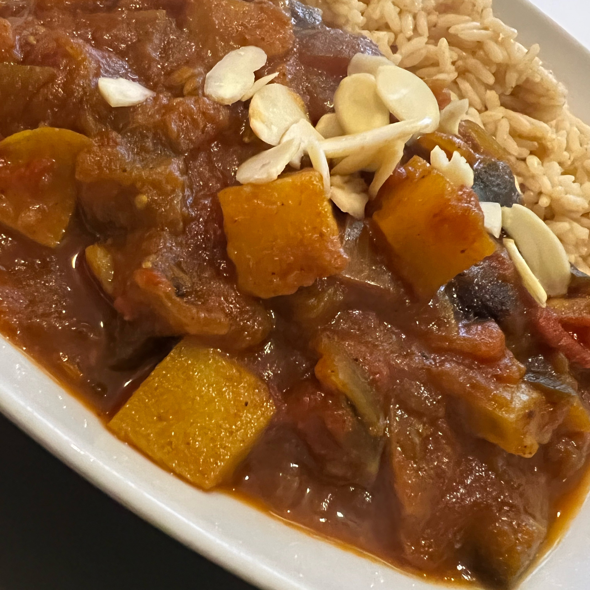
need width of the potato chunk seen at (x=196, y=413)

A gripper closing on the potato chunk seen at (x=196, y=413) needs an opening of about 1 inch.

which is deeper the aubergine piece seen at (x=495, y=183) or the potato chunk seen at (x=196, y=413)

Of the pair the aubergine piece seen at (x=495, y=183) and the potato chunk seen at (x=196, y=413), the one farther out is the aubergine piece.

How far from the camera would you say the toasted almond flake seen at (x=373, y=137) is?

Relative to the camera, the toasted almond flake seen at (x=373, y=137) sits at a depth of 6 inches.

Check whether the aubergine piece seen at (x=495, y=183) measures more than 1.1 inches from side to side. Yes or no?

No

